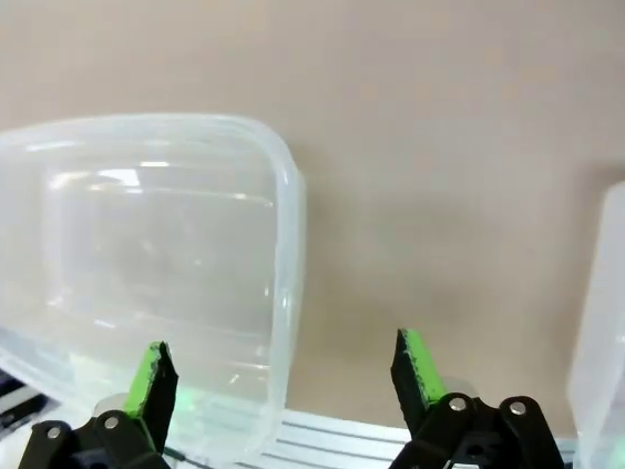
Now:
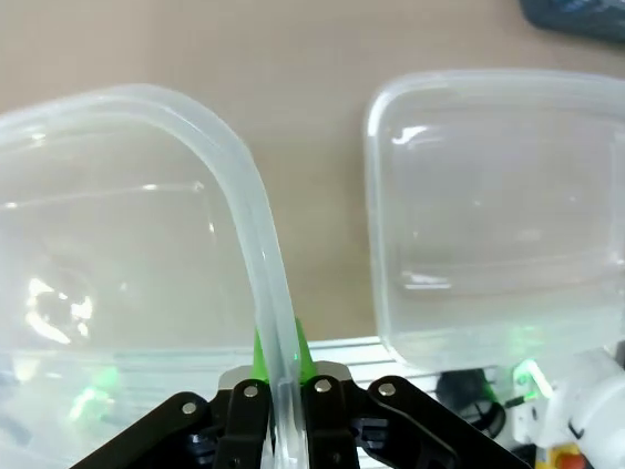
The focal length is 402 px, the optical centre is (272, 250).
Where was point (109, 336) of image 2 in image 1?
[209, 380]
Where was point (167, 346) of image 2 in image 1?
[285, 410]
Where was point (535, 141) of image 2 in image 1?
out of view
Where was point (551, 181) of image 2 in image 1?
out of view
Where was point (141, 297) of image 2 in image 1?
[267, 345]
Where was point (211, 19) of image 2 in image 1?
[425, 13]
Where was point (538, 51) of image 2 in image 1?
out of view
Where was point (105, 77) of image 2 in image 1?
[275, 55]
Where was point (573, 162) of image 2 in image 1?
out of view
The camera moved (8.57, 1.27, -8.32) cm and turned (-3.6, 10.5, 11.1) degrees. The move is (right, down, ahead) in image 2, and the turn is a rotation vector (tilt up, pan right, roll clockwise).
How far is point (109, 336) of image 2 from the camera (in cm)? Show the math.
Match in image 1: (209, 380)
Lens distortion: too large to triangulate
Estimated depth ≈ 41.6 cm
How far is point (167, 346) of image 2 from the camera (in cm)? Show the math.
Match in image 1: (285, 410)
Lens distortion: too large to triangulate
Estimated depth ≈ 40.7 cm
